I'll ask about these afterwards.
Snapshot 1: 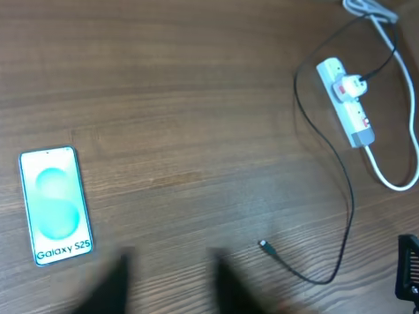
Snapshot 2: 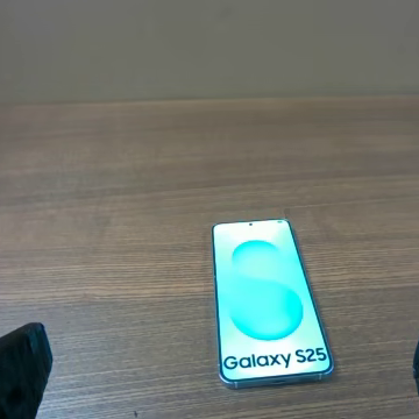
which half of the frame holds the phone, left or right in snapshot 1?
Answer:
Left
